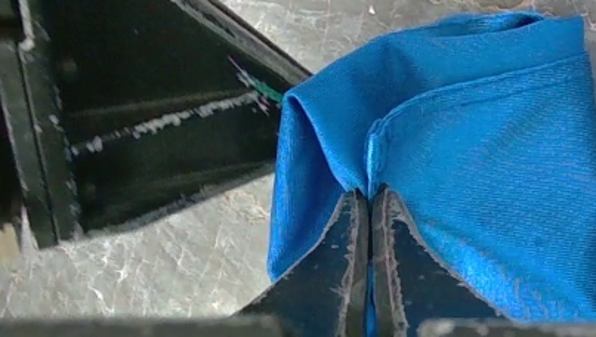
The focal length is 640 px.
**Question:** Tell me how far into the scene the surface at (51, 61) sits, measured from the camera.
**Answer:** Its depth is about 13.0 centimetres.

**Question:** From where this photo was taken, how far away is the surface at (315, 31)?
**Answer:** 25.5 centimetres or so.

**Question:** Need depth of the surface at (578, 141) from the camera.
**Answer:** Around 15.4 centimetres.

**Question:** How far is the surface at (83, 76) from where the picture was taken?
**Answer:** The surface at (83, 76) sits about 14.3 centimetres away.

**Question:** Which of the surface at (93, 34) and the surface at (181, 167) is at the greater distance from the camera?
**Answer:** The farther one is the surface at (181, 167).

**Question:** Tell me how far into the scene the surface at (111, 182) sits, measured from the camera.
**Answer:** Somewhere near 15.4 centimetres.

